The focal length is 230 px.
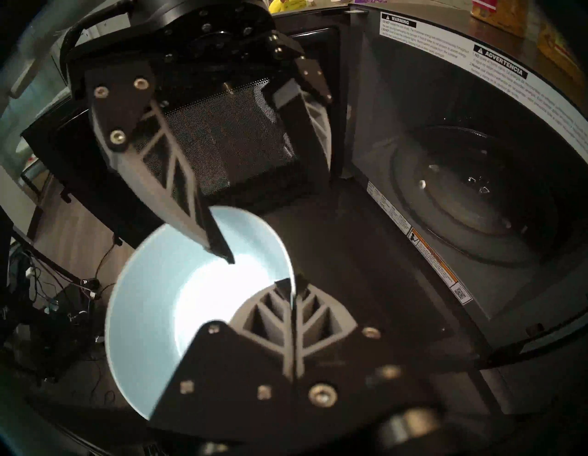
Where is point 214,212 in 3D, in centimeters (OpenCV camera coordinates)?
(-4.7, -0.6, 13.4)

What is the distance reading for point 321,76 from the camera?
0.486 feet

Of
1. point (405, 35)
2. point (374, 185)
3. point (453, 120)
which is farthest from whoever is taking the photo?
point (453, 120)

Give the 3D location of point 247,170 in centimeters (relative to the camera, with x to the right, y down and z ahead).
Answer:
(-7.4, -8.7, 36.9)

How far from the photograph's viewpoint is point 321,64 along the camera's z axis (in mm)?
277

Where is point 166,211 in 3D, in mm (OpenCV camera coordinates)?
(-50, -4, 87)

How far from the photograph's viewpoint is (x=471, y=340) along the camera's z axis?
265 mm

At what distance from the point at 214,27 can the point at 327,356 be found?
0.457 feet

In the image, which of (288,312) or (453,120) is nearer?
(288,312)

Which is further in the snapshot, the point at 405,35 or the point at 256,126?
the point at 256,126

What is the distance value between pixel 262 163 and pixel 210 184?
0.092 metres

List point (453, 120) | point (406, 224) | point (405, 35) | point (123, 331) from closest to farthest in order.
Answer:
point (123, 331), point (405, 35), point (406, 224), point (453, 120)

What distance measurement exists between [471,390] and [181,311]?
36.4 centimetres

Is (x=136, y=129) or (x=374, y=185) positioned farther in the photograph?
(x=374, y=185)

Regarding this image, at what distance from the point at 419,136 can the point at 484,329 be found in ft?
1.239

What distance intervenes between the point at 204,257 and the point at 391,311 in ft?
0.909

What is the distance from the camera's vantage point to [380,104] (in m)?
0.363

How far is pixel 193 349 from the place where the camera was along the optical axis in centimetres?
6.4

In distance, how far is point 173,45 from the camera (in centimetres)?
8.8

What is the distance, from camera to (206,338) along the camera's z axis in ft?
0.224

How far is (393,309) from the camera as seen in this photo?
311mm

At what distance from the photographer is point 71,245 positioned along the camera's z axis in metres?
1.607

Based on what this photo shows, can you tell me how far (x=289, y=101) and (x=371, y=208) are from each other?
311 millimetres
